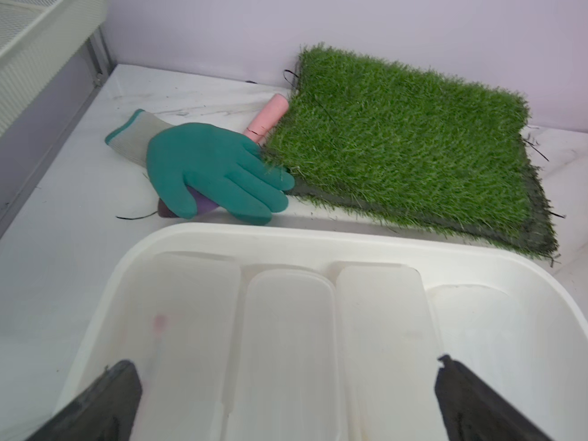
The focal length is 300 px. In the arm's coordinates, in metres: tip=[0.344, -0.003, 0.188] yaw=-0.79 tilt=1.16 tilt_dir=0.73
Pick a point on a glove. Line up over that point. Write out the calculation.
Glove: at (214, 169)
Spot straight below the gripper: (270, 424)
Error right in the picture: about -0.072 m
Error up in the picture: about 0.218 m
Picture right, in the arm's axes = (cos(yaw), sin(yaw)) = (cos(-0.79), sin(-0.79)) = (0.704, -0.710)
Picture up, in the arm's axes = (-sin(yaw), cos(yaw)) = (0.710, 0.704)
Move = error right * picture right + error up * picture up = -0.072 * (0.704, -0.710) + 0.218 * (0.710, 0.704) = (0.104, 0.205) m
New position = tip + move = (0.344, -0.003) + (0.104, 0.205) = (0.448, 0.202) m
Length of the move = sqrt(0.104^2 + 0.205^2) = 0.230 m
Lined up before the move (within 0.02 m)? 0.230 >= 0.02, so no
